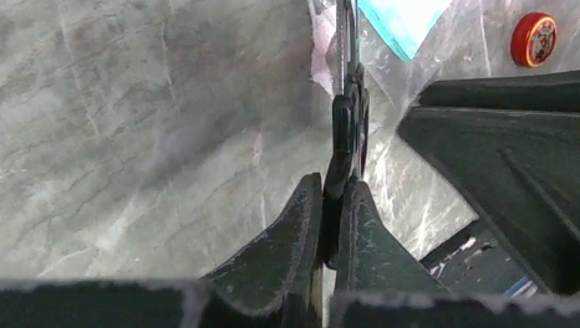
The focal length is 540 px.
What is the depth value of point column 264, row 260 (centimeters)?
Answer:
I'd estimate 9.0 centimeters.
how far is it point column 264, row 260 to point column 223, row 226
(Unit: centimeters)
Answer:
Approximately 10.1 centimeters.
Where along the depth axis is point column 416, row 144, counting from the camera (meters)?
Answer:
The depth is 0.179 meters.
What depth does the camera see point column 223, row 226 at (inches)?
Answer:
Point column 223, row 226 sits about 7.4 inches away.
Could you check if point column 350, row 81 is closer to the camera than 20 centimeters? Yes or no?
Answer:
Yes.
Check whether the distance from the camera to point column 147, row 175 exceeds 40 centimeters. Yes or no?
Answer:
No.
